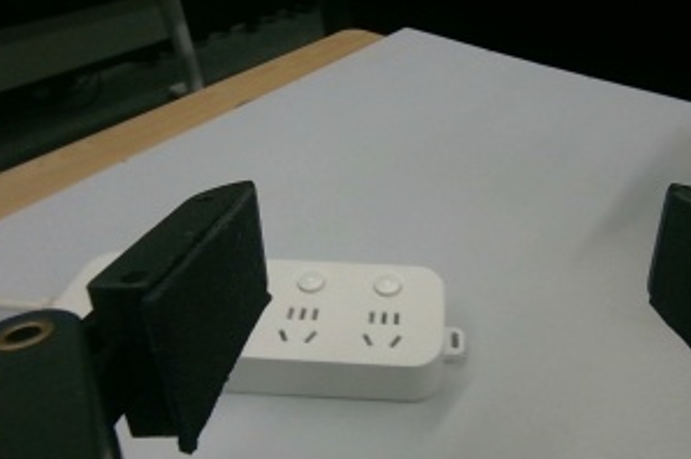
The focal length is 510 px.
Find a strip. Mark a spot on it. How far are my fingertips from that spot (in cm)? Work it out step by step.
Where the fingertips would meet: at (467, 243), depth ~ 11.2 cm
Strip: at (360, 328), depth ~ 25.5 cm
Forward = object depth - fingertip depth = 25.5 - 11.2 = 14.3 cm
Right of the fingertips ~ -4.1 cm
Down from the fingertips ~ 4.5 cm
Distance = sqrt(forward**2 + right**2 + down**2) = sqrt(14.3**2 + (-4.1)**2 + 4.5**2) = 15.5 cm
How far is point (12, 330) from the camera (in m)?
0.07
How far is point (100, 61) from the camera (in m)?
1.49
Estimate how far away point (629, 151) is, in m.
0.44
